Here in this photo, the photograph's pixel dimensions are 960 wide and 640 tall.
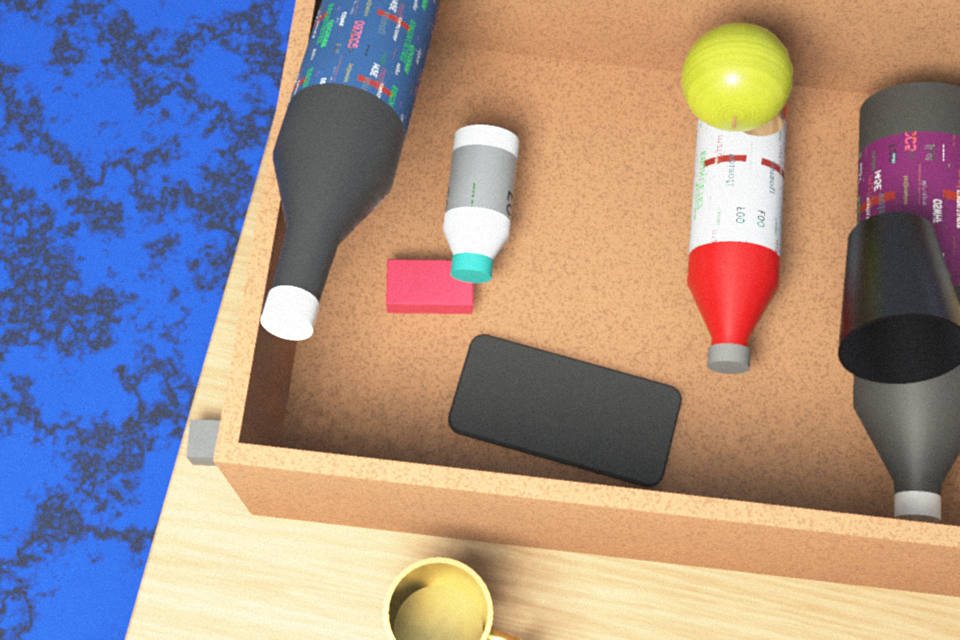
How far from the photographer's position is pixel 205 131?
2.078m

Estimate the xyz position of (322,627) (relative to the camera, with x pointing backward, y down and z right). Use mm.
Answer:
(-927, 211, -108)

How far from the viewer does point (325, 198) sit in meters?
0.790

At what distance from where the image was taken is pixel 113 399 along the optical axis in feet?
6.354

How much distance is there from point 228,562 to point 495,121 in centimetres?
39.0

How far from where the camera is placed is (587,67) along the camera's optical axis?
1069 mm

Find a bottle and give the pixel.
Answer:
(479,199)

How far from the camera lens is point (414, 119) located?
1.050 metres

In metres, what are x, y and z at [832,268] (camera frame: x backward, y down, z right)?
(-1.020, -0.039, 0.266)

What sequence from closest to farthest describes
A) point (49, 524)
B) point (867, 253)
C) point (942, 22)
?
point (867, 253), point (942, 22), point (49, 524)

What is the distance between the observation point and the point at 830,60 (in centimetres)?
102.8

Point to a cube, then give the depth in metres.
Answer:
(202, 442), 0.939 metres

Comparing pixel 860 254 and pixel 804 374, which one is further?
pixel 804 374

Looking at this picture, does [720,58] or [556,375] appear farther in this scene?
[556,375]

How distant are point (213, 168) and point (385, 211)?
1.097 meters

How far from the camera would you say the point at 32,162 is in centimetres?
205.3

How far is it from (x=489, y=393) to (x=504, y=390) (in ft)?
0.036

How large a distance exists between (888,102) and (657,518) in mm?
383

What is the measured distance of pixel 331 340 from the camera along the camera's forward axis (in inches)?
38.98
